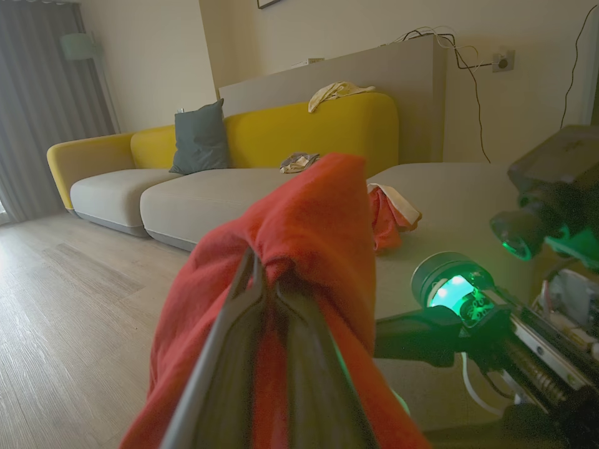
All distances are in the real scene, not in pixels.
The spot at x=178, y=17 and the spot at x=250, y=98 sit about 3 ft from each other.
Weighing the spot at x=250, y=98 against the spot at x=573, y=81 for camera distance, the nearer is the spot at x=573, y=81.
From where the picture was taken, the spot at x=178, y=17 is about 7 ft away.
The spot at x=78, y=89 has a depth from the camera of 10 ft.
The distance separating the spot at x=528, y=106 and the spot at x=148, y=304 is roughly 6 ft.
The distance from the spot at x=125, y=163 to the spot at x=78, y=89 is 4 ft.
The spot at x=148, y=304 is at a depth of 4 ft.
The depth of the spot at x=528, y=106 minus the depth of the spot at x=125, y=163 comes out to -4 ft.
